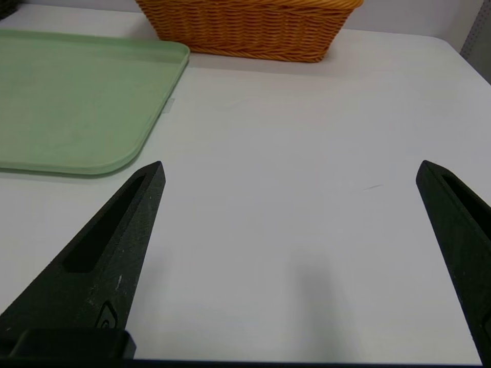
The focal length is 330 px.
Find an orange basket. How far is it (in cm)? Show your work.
Position in the image: (277, 29)
Edges: (156, 31), (338, 31)
Apparent size = 338 - 156 = 182 px
True size ≈ 23.6 cm
Distance = focal length * true size / apparent size = 330 * 23.6 / 182 = 42.8 cm
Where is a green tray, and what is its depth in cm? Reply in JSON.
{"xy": [47, 98], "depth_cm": 33.5}
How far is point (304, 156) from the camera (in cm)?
29.4
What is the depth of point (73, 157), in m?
0.272
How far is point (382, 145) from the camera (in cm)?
31.4
